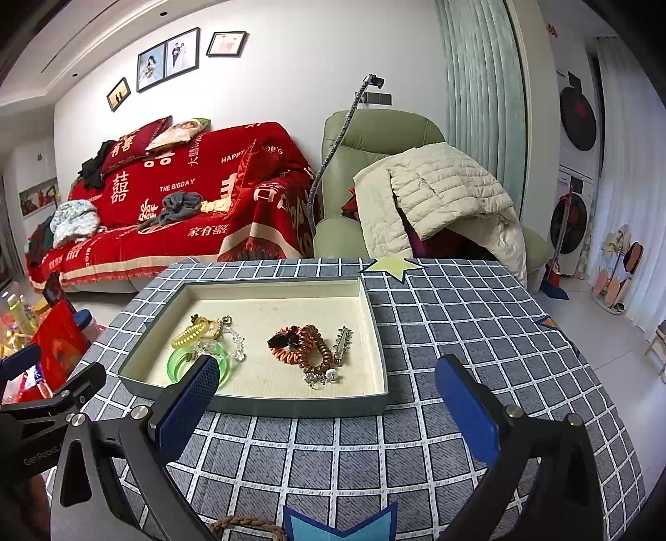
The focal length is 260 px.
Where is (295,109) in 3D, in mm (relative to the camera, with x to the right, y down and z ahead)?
(-216, -1232, 1489)

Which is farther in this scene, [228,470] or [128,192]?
[128,192]

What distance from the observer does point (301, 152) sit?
1.62 metres

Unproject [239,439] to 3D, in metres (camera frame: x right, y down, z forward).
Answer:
(-0.080, 0.142, 0.195)

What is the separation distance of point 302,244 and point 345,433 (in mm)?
909

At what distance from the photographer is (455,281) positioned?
42.3cm

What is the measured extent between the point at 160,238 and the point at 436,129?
1627 mm

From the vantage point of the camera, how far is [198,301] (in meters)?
0.39

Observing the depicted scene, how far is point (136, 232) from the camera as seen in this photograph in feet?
3.79

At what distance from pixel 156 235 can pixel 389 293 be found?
1.22 meters

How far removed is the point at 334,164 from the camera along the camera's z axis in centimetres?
119.1

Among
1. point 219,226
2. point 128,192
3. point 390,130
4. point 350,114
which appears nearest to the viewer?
point 350,114

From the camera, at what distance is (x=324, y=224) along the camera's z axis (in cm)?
89.6

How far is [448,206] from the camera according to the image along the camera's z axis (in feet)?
1.93

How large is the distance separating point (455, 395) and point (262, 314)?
31.2 cm

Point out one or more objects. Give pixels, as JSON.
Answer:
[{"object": "orange coil tie", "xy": [287, 347]}]

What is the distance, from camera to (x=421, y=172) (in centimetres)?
66.8

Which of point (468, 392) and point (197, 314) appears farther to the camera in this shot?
point (197, 314)
